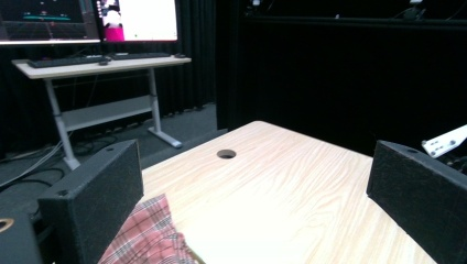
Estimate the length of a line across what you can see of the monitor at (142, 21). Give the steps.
Actual size ~ 61.7 cm
Edge pixels: (98, 21), (176, 21)
Size in pixels = 176 - 98 = 78 px
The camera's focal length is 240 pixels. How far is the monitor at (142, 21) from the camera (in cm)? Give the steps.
Depth = focal length * actual size / size in pixels = 240 * 61.7 / 78 = 189.8 cm
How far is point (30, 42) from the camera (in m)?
1.548
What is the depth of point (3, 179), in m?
1.671
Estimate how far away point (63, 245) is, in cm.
5.8
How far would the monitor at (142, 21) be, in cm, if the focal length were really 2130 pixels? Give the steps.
Depth = focal length * actual size / size in pixels = 2130 * 61.7 / 78 = 1684.9 cm
